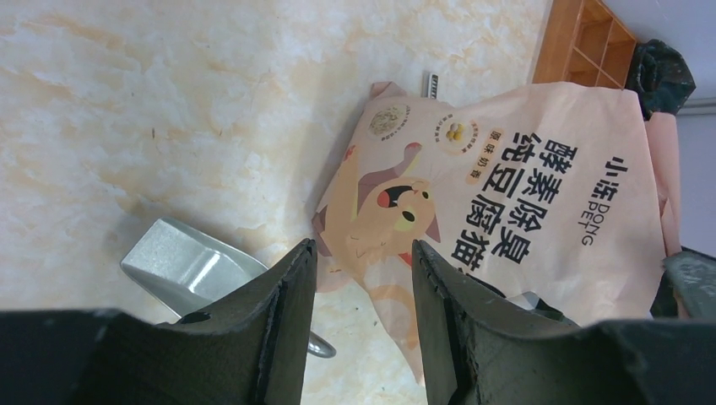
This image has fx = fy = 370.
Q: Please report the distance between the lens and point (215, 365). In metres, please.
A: It's about 0.051 metres away.
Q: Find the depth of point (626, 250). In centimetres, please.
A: Looks like 22.6 centimetres.
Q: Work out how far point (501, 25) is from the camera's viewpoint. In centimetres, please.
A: Close to 51.4 centimetres.
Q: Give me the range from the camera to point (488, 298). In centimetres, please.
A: The depth is 8.8 centimetres.
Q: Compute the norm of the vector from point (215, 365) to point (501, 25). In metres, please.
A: The distance is about 0.579 metres.
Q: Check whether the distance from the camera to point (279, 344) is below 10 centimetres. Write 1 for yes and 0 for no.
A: 1
